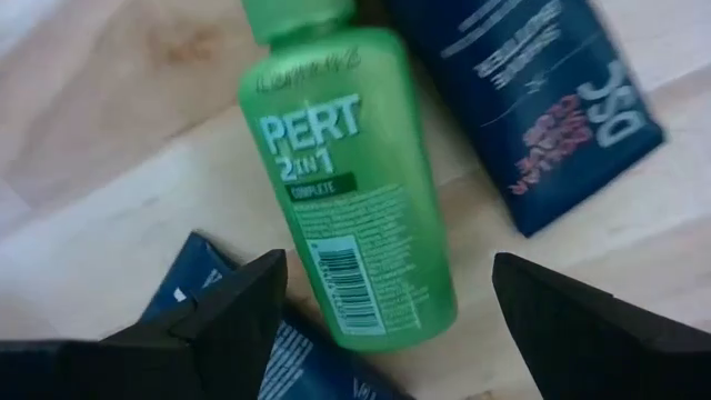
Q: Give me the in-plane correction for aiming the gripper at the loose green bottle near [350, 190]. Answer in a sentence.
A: Slide 1.2 centimeters left and 3.1 centimeters up.
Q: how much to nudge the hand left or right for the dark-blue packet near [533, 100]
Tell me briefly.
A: 2.9 centimeters right.
